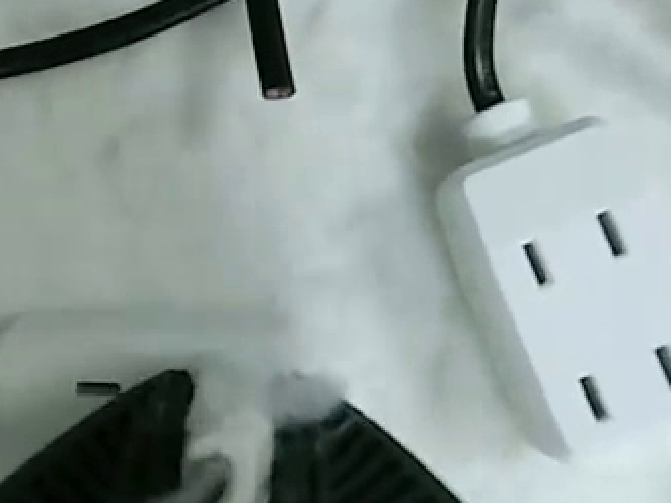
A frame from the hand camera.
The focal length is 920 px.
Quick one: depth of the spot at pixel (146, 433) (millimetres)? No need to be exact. 116 mm
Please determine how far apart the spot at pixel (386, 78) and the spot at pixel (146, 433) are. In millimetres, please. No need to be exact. 63 mm
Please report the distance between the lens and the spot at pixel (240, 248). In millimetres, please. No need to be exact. 141 mm
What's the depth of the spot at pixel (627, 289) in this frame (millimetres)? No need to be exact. 130 mm
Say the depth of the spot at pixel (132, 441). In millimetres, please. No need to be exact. 114 mm
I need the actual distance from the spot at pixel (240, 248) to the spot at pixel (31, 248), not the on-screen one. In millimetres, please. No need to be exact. 33 mm
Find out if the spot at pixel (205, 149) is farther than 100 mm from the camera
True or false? true
